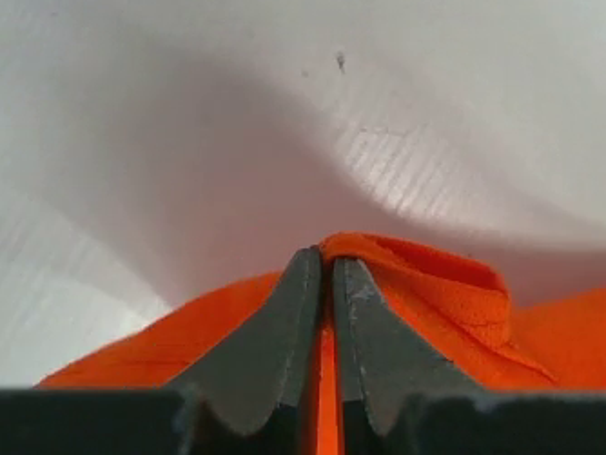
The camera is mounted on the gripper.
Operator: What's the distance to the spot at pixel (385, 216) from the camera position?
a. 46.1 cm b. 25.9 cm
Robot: b. 25.9 cm
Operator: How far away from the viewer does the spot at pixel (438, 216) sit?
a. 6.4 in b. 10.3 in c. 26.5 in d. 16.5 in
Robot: b. 10.3 in
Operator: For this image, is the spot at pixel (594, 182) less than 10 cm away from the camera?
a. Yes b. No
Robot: b. No
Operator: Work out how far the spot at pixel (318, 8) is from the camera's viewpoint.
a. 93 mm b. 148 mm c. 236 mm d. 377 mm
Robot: c. 236 mm
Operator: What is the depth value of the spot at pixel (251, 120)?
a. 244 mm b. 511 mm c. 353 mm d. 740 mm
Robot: a. 244 mm
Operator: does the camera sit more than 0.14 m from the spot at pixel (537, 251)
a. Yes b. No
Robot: a. Yes
